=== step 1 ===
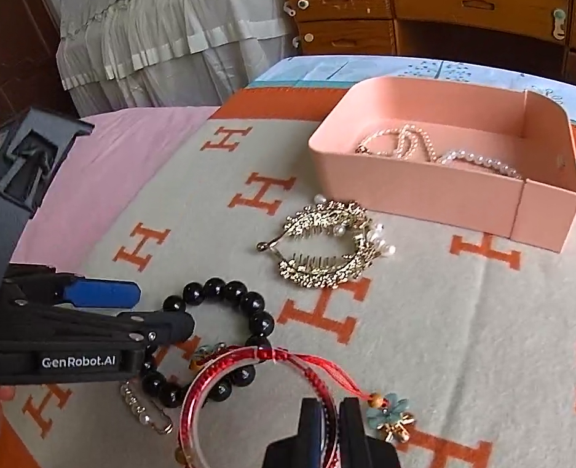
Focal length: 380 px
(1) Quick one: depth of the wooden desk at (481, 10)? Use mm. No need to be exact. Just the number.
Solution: 782
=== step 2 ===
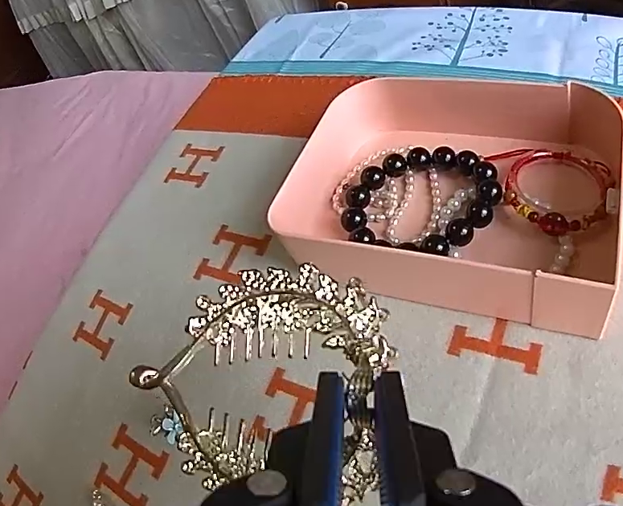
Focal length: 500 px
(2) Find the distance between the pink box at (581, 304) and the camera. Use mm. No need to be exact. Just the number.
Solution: 182
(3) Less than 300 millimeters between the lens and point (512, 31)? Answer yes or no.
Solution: No.
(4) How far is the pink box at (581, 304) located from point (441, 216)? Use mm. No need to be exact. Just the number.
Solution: 101
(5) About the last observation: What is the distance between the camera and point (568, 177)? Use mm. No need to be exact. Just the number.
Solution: 252
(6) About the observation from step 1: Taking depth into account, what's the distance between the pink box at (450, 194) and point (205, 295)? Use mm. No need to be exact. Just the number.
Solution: 163
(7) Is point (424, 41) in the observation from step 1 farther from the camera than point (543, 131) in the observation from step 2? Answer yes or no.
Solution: Yes.
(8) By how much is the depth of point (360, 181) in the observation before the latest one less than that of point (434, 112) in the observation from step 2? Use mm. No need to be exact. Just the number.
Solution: 58
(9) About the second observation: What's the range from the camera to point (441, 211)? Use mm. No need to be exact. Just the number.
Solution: 266
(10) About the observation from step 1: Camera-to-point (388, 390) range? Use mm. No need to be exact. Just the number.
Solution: 165
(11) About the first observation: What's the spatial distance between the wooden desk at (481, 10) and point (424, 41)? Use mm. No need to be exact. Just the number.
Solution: 239
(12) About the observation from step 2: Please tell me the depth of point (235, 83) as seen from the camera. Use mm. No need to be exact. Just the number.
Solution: 442
